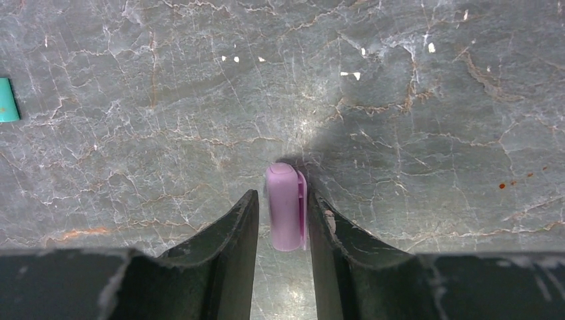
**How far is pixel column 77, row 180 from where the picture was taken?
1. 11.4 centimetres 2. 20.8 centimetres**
2.

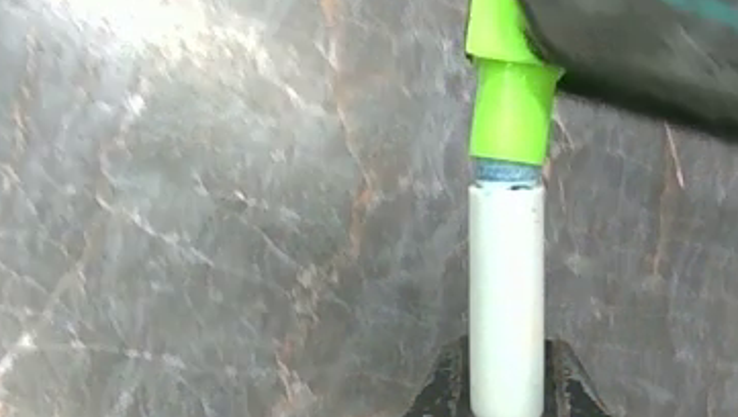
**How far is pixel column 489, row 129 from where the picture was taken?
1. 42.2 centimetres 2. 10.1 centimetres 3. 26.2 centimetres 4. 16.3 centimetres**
2.

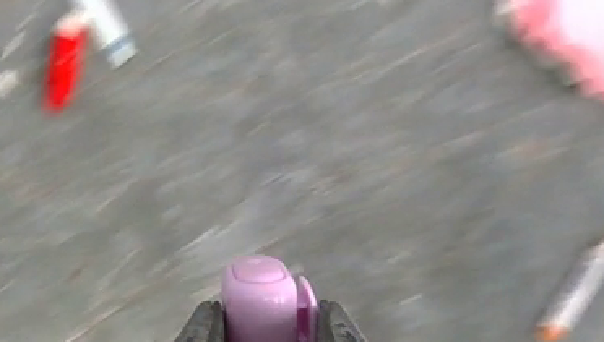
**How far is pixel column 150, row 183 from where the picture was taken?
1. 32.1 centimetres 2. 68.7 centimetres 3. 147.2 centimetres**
1.

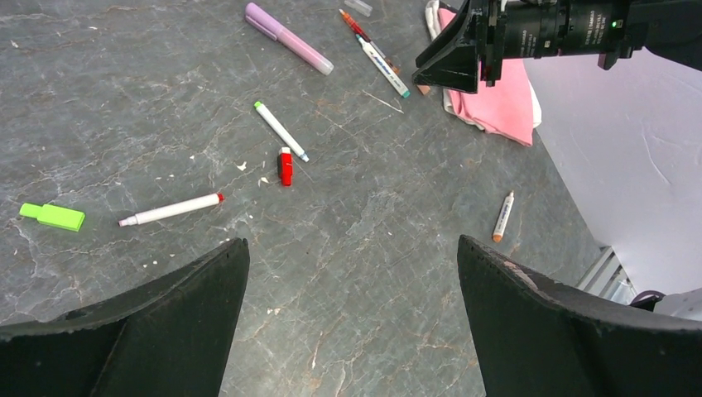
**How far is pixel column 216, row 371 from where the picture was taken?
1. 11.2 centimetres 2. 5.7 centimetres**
1.

